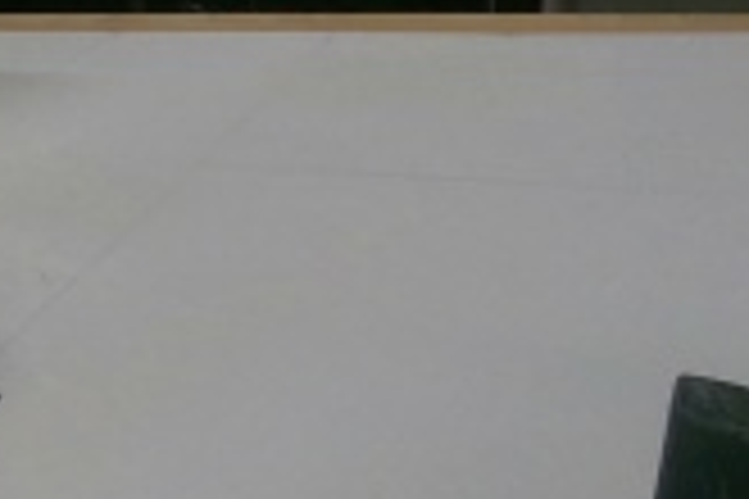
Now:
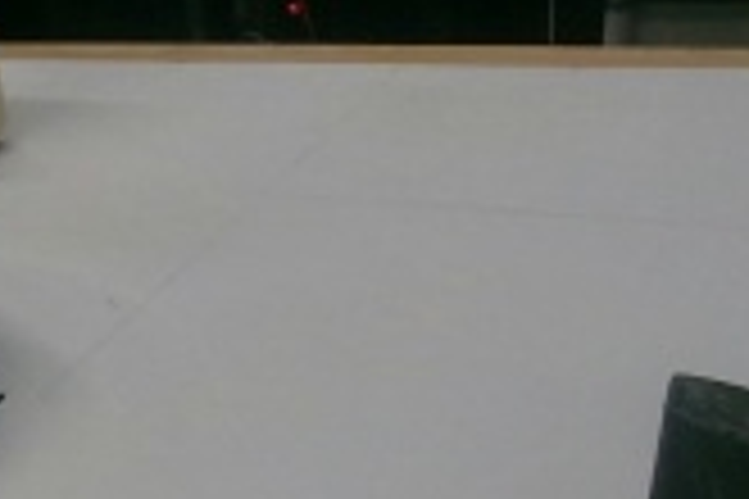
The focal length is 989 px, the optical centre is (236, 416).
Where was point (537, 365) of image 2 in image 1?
[471, 330]
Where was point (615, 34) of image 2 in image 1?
[553, 2]
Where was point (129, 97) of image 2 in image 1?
[62, 68]
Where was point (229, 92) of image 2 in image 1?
[163, 62]
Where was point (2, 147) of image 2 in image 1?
out of view
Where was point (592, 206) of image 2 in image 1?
[525, 171]
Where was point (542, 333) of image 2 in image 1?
[476, 298]
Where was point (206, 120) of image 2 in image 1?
[140, 90]
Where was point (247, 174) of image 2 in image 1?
[182, 145]
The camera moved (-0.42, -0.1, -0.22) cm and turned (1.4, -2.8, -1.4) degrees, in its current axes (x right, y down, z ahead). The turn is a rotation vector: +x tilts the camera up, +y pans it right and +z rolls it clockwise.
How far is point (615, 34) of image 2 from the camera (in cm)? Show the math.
In image 1: (553, 2)
Lens distortion: small
Without the rotation = (553, 2) rotated by (-1.4, 2.8, 1.4) degrees = (614, 32)
Shift in y = 32 − 34 = -2 px, too small to triangulate
Estimated depth ≈ 156.7 cm
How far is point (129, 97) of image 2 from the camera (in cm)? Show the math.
In image 1: (62, 68)
Lens distortion: small
Without the rotation = (62, 68) rotated by (-1.4, 2.8, 1.4) degrees = (121, 94)
Shift in x = 121 − 129 = -8 px, too small to triangulate
Estimated depth ≈ 47.3 cm
